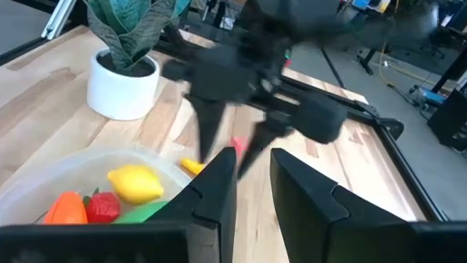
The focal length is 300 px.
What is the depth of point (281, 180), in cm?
9.6
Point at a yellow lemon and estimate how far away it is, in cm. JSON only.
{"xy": [138, 188], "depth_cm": 30.5}
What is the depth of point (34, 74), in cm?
45.4
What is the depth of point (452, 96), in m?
3.146
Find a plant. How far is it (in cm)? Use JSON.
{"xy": [128, 20], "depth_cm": 37.7}
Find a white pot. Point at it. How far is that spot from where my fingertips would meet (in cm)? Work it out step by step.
Where the fingertips would meet: pixel (261, 160), depth ≈ 10.9 cm
White pot: pixel (120, 93), depth ≈ 41.2 cm
Forward = object depth - fingertip depth = 41.2 - 10.9 = 30.3 cm
Right of the fingertips ≈ -16.7 cm
Down from the fingertips ≈ -4.1 cm
Straight-line distance = √(forward² + right² + down²) = √(30.3² + (-16.7)² + (-4.1)²) = 34.8 cm
